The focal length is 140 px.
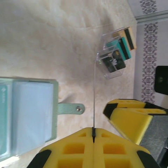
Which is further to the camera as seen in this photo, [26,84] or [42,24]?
[42,24]

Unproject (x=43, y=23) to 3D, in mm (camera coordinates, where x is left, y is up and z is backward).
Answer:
(66, 98, -228)

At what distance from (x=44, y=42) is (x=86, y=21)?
14.8 centimetres

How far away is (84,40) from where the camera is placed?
0.327 metres

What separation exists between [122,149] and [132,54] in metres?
0.701

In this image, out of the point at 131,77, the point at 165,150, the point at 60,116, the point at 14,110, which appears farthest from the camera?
the point at 131,77

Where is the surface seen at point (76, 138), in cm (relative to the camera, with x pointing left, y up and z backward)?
(0.4, -3.0, -7.5)

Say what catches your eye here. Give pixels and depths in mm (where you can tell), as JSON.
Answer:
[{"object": "desk", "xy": [53, 42], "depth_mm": 247}, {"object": "patterned wall", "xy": [165, 39], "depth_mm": 709}, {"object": "clear tiered stand", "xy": [111, 73]}]

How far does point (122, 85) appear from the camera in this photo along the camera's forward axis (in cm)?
58.1

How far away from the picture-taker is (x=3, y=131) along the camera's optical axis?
17.3cm

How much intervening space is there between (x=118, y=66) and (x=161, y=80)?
231 mm

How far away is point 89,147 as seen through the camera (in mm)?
66

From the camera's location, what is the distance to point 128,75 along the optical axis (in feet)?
2.091

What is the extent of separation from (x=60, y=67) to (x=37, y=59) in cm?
5.3

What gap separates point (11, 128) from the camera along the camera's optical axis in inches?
7.11

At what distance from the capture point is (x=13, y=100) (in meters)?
0.183

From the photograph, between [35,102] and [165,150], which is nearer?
[165,150]

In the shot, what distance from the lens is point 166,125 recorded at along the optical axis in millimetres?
138
